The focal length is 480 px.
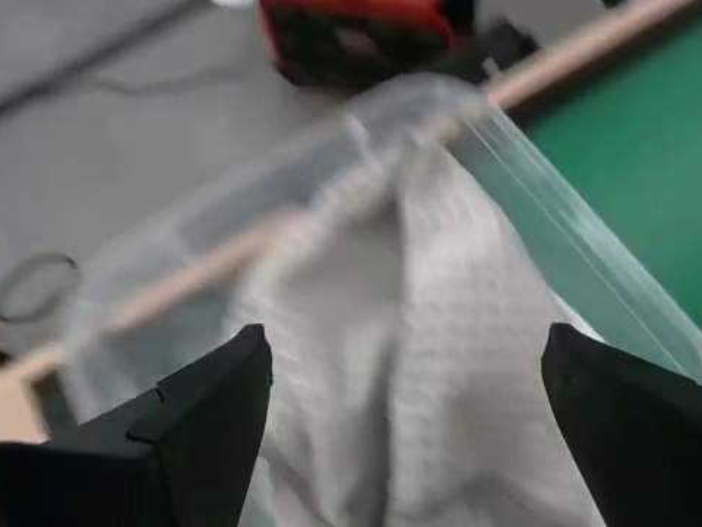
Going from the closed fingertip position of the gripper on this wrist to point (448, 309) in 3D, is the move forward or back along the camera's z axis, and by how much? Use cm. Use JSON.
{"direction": "forward", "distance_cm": 5.8}

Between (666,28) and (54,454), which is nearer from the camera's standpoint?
(54,454)

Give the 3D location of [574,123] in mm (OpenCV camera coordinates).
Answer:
(172, -107, 358)

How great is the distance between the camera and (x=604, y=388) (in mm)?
79

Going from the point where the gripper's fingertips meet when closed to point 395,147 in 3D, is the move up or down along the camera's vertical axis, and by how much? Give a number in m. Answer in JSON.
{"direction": "up", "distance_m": 0.069}

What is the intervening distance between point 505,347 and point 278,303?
0.08 meters

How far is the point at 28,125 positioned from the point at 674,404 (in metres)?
1.85

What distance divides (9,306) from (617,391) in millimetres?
1556

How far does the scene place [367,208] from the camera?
0.19 meters

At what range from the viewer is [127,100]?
1.50 metres

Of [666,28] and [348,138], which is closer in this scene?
[348,138]

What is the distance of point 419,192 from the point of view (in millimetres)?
186

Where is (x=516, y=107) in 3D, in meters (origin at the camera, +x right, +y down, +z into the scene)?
(0.122, -0.114, 0.344)

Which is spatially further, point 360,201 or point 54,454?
point 360,201

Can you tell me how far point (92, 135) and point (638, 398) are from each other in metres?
1.68

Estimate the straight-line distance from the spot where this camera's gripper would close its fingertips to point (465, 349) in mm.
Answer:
64

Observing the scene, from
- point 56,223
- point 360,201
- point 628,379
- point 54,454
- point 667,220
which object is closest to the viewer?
point 54,454

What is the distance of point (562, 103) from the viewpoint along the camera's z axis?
36.3 centimetres

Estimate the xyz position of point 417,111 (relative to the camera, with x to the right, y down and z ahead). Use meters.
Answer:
(0.029, -0.065, 0.202)

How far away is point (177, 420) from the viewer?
0.06 metres

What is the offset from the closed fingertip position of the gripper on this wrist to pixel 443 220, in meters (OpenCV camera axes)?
(0.023, -0.037, 0.073)

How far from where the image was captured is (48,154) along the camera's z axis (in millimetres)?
1461

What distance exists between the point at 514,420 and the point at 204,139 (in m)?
1.43

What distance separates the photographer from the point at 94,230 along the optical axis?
1362 millimetres

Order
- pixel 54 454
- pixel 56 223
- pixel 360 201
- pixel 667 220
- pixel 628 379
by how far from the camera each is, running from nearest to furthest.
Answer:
pixel 54 454 → pixel 628 379 → pixel 360 201 → pixel 667 220 → pixel 56 223

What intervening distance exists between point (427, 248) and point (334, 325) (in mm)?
45

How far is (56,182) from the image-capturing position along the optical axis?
4.682 feet
